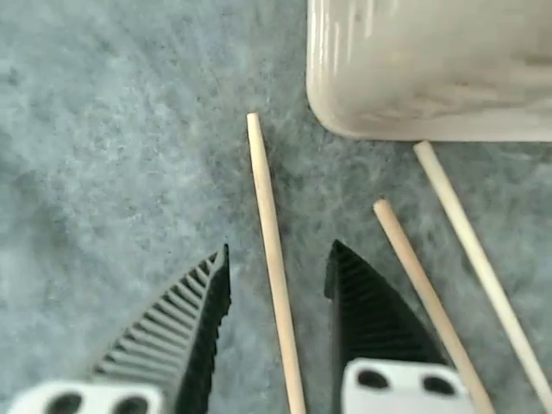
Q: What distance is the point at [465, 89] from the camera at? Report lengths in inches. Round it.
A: 5 in
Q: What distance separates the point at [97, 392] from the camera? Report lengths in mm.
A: 72 mm
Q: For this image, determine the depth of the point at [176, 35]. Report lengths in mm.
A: 137 mm
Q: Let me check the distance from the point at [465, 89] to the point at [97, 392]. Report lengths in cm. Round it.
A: 14 cm
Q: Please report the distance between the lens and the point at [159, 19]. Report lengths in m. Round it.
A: 0.14 m
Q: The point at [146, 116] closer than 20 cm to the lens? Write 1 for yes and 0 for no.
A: 1
